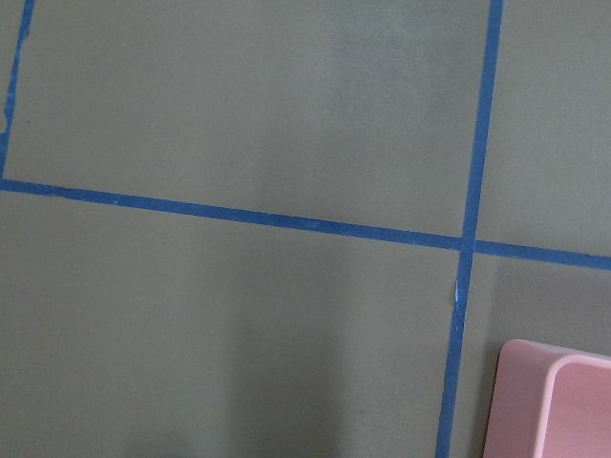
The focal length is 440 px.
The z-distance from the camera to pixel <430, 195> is 13.6 inches.
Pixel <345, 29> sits 14.2 inches from the camera.
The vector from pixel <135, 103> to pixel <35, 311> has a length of 7.7 inches.
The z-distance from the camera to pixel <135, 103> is 14.8 inches.
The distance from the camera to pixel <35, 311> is 14.7 inches.
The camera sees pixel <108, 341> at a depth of 14.4 inches.
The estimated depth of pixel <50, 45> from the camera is 15.2 inches.
